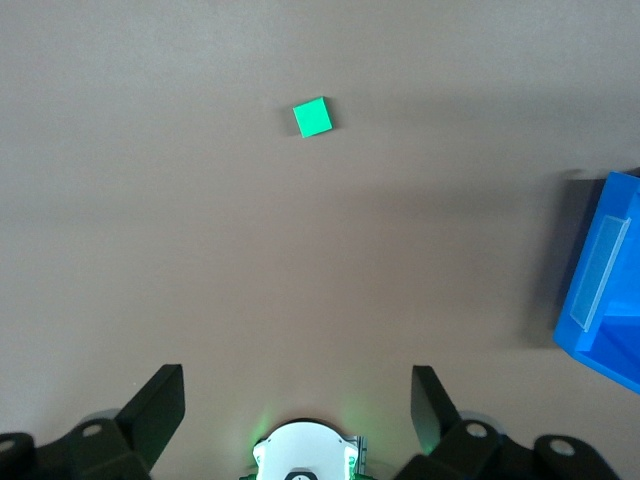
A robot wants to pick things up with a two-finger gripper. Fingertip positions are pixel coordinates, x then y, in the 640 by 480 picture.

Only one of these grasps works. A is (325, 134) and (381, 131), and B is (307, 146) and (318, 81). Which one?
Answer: B

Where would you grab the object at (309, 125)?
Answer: [[291, 123], [336, 108]]

